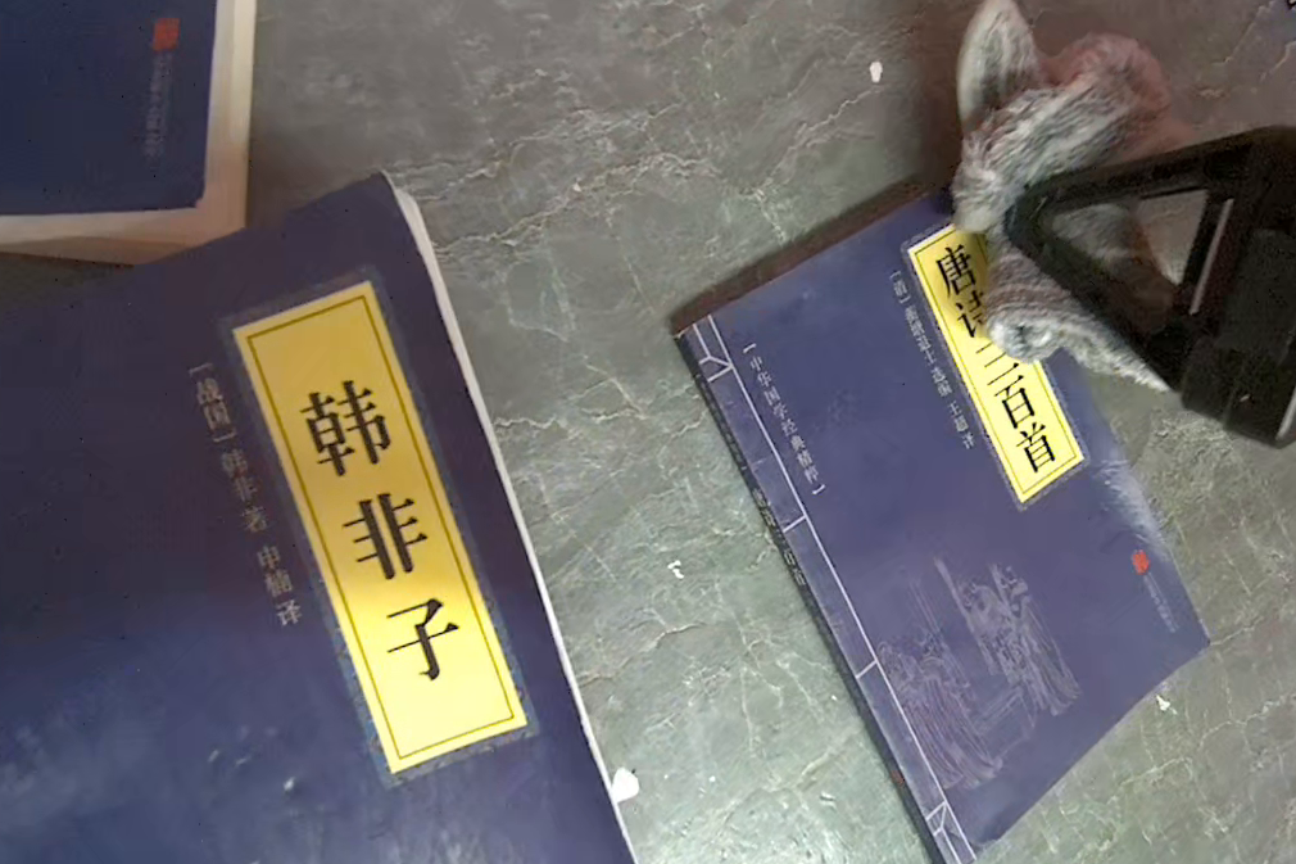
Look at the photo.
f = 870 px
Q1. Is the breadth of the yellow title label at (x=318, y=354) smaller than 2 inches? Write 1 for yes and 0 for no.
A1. 1

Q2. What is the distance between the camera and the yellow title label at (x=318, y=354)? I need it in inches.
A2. 6.7

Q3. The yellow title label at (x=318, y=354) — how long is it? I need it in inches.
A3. 3.5

